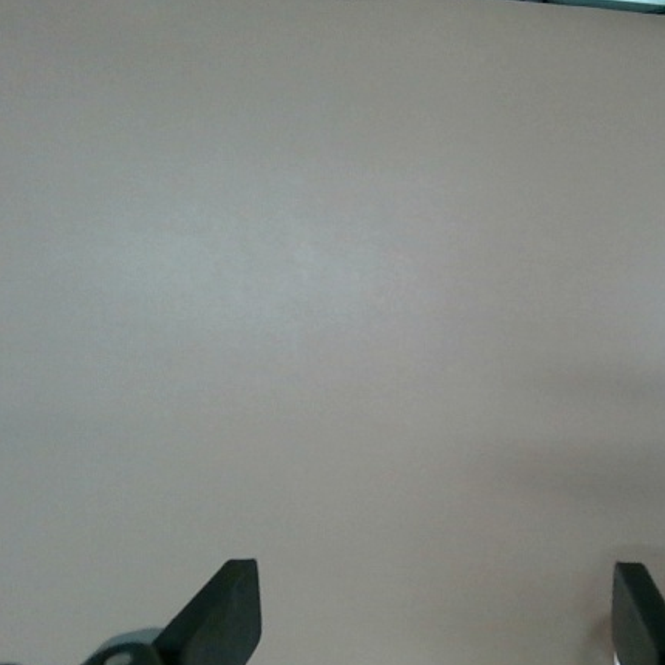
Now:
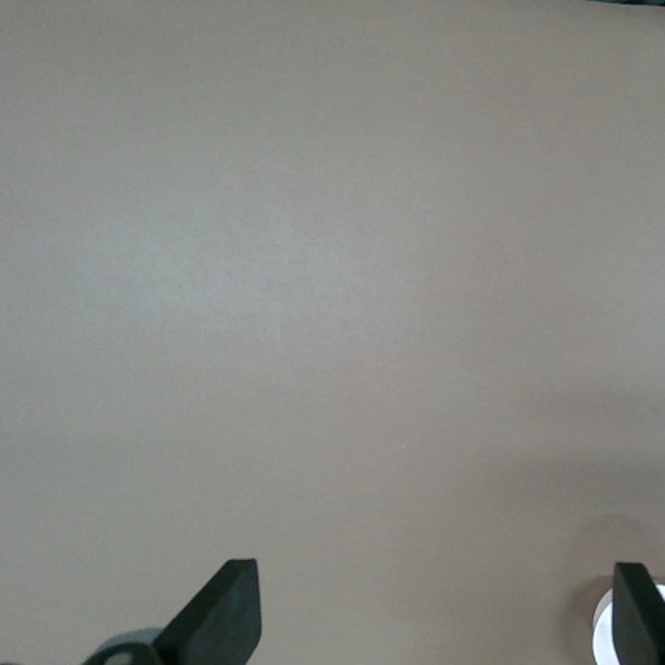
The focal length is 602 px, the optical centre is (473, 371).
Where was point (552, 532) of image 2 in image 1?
[574, 559]
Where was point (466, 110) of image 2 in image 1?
[494, 123]
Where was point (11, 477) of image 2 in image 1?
[29, 489]
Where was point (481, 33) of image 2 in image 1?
[511, 43]
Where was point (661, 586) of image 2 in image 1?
out of view
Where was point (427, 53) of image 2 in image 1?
[455, 64]
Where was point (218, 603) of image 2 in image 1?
on the gripper
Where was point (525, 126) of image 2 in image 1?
[554, 140]
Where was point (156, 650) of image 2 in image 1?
on the gripper
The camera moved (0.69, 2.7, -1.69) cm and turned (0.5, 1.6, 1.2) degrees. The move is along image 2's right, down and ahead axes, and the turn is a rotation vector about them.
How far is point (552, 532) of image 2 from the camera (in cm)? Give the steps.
Match in image 1: (574, 559)
Lens distortion: small
Corrected for the turn = (574, 559) rotated by (-0.5, -1.6, -1.2) degrees = (561, 562)
Disparity in y = 562 - 532 = 30 px
Pixels from centre = 562 - 371 = 191 px
Depth = (focal length × move down - pixels from centre × move ahead) / disparity = (602 × 2.7 - 191 × (-1.69)) / 30 = (1625.4 - (-322.79)) / 30 = 1948.19 / 30 = 64.9 cm
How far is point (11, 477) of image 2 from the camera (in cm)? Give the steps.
Match in image 1: (29, 489)
Lens distortion: small
Corrected for the turn = (29, 489) rotated by (-0.5, -1.6, -1.2) degrees = (4, 507)
Disparity in y = 507 - 477 = 30 px
Pixels from centre = 507 - 371 = 136 px
Depth = (focal length × move down - pixels from centre × move ahead) / disparity = (602 × 2.7 - 136 × (-1.69)) / 30 = (1625.4 - (-229.84)) / 30 = 1855.24 / 30 = 61.8 cm
